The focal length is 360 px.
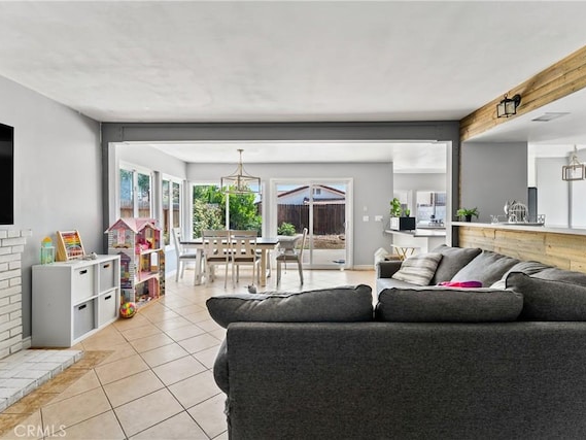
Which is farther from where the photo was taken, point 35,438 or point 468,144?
point 468,144

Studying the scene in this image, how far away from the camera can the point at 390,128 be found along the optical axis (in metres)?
4.35

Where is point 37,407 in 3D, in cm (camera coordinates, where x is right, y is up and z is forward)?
(-156, -115, 218)

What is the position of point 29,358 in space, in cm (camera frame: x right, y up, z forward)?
(-209, -109, 283)

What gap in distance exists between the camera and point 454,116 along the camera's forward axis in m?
4.18

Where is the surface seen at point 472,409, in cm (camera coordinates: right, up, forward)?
(74, -78, 146)

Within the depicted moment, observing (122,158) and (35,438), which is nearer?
(35,438)

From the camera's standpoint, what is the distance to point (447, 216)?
4507 mm

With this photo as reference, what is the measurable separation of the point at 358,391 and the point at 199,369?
5.42ft

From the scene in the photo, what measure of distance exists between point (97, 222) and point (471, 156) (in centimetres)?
461

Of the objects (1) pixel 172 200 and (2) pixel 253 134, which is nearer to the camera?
(2) pixel 253 134

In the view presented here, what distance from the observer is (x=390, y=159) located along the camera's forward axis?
6933 mm

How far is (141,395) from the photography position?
233 cm

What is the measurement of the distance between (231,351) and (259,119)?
325cm

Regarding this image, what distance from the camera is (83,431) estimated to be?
194 centimetres

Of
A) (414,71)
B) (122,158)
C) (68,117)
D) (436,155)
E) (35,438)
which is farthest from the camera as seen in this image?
(436,155)

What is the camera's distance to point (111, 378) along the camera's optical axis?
257 cm

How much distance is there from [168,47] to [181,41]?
15cm

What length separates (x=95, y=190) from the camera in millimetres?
4288

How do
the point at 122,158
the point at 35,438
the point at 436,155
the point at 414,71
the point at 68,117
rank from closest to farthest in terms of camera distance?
the point at 35,438 < the point at 414,71 < the point at 68,117 < the point at 122,158 < the point at 436,155

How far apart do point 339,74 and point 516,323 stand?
7.11ft

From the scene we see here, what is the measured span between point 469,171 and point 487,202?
1.42 ft

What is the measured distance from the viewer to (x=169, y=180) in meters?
6.94
